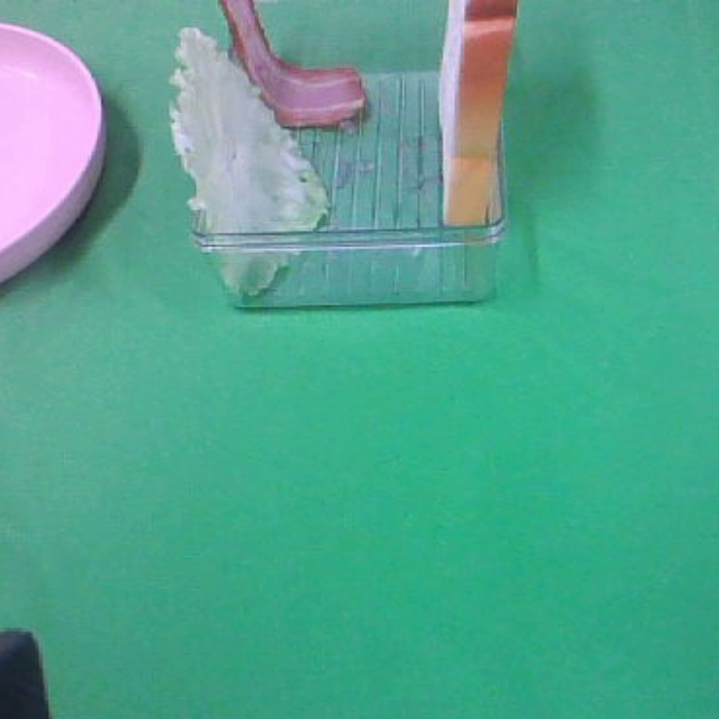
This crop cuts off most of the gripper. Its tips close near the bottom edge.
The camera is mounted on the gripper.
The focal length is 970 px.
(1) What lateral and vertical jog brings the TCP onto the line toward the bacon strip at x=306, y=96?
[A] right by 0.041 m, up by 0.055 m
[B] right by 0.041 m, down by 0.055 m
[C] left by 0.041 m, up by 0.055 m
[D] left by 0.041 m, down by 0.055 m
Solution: [C]
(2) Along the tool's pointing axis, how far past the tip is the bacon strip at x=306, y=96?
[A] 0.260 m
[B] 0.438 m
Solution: [B]
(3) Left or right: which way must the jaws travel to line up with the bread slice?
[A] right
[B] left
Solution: [A]
